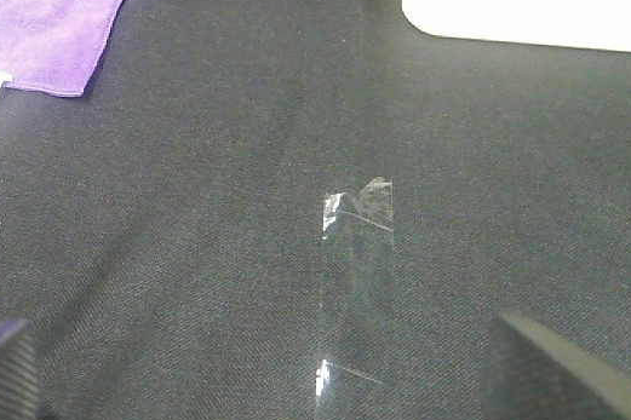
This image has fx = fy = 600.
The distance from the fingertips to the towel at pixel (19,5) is 44.8 centimeters.
